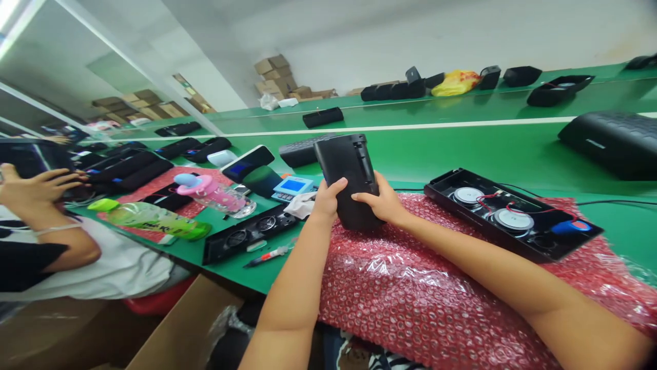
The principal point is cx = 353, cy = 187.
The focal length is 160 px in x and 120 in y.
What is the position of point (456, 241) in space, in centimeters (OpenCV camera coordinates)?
(14.5, 10.1, 22.8)

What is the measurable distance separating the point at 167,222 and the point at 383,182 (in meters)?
0.531

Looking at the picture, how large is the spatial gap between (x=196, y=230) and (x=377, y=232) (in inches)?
19.04

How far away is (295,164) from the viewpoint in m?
0.602

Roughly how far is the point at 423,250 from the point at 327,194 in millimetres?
227

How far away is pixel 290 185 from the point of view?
1.559ft

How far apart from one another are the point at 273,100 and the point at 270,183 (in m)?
1.490

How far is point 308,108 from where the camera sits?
4.751ft

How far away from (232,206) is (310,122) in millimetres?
738

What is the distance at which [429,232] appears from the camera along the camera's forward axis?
24.1 centimetres

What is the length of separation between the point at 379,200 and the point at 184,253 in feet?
1.864

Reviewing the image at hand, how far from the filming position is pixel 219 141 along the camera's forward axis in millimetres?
924

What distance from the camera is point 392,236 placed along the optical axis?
33.3 cm

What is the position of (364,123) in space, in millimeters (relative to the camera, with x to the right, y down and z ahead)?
(90, -663, 1272)

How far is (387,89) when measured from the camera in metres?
1.043

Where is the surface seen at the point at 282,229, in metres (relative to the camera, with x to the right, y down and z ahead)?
(-0.174, 0.137, 0.400)

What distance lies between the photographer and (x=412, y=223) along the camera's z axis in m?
0.250

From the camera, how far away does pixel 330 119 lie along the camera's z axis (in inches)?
36.19
